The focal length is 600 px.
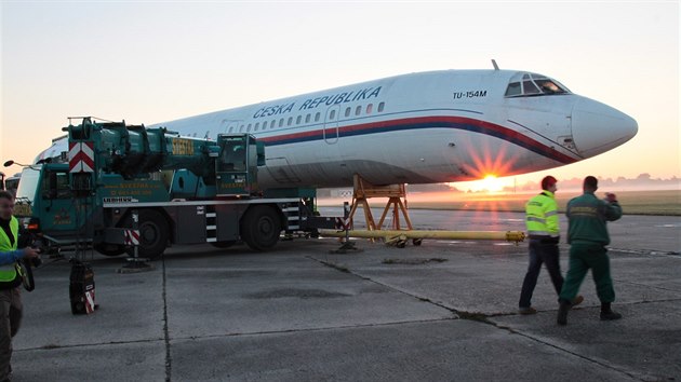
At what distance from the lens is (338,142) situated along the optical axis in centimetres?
1750

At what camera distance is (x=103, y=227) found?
1434 centimetres

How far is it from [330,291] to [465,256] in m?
5.81

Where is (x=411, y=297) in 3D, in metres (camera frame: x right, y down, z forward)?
(1.06, 1.59, 8.95)

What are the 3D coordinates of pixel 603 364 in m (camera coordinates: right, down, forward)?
(2.41, 1.59, 5.48)

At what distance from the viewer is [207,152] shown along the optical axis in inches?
675

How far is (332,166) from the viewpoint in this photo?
18.0 meters

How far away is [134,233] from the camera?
41.5 ft

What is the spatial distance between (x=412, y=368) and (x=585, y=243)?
118 inches

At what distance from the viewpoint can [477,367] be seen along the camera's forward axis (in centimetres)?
547

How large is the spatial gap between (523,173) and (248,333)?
1028 centimetres

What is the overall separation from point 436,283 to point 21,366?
254 inches

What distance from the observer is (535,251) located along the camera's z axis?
7.86 metres

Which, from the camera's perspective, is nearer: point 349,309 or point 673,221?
point 349,309

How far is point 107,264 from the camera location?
14.5 metres

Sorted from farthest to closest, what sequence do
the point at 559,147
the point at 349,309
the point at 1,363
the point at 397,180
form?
1. the point at 397,180
2. the point at 559,147
3. the point at 349,309
4. the point at 1,363

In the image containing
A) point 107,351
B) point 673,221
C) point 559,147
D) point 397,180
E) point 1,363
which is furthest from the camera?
point 673,221

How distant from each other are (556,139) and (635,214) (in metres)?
21.8

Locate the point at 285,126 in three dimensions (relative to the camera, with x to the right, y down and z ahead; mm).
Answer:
(-1768, -2083, 19406)

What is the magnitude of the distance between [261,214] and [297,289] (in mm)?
6870

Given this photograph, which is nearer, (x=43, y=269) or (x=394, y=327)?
(x=394, y=327)

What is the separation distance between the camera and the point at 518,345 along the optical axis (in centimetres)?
617

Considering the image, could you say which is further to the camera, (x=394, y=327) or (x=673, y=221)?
(x=673, y=221)
